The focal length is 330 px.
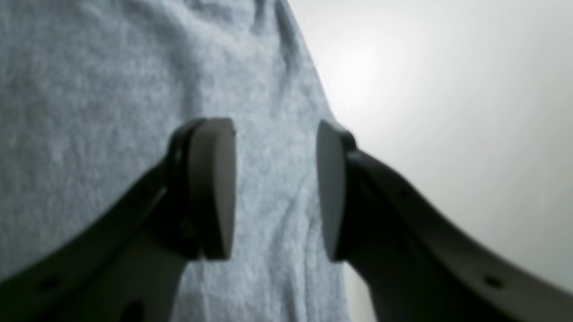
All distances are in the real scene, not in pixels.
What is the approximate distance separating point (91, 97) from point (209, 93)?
0.072m

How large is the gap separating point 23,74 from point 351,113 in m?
0.217

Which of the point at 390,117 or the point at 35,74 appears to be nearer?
the point at 35,74

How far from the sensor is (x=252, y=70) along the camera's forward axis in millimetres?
237

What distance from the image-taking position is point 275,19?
252 mm

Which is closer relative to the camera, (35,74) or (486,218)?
(35,74)

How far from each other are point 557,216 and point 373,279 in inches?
12.86

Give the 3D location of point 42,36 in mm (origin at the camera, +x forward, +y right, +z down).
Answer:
(197, -150, -76)

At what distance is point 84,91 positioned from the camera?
0.199 metres

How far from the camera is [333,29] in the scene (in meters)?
0.268

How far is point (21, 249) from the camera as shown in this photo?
0.171 meters

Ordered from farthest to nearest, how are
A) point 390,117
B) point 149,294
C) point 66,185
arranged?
1. point 390,117
2. point 66,185
3. point 149,294

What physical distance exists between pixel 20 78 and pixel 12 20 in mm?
38

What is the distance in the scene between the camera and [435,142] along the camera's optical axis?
0.281 meters

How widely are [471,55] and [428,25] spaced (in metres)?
0.052

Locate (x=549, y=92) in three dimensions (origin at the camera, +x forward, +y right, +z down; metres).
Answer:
(0.345, 0.269, -0.070)

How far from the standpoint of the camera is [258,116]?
0.760 feet

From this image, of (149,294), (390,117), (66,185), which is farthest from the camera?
(390,117)

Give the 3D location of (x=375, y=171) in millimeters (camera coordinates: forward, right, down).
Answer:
(87, 23, 3)

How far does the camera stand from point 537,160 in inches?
12.60

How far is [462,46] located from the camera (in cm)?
31.5

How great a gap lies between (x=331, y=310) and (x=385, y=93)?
172mm
